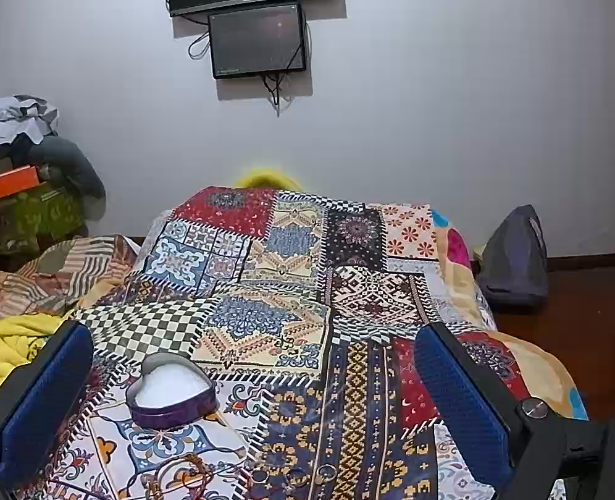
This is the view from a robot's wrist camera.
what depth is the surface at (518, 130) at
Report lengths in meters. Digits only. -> 1.474
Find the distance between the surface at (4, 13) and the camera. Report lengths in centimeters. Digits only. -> 134.9
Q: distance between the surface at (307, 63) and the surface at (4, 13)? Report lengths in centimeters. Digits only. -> 182.0
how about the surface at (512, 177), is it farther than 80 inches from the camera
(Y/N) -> N
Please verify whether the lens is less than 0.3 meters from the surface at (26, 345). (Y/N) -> N
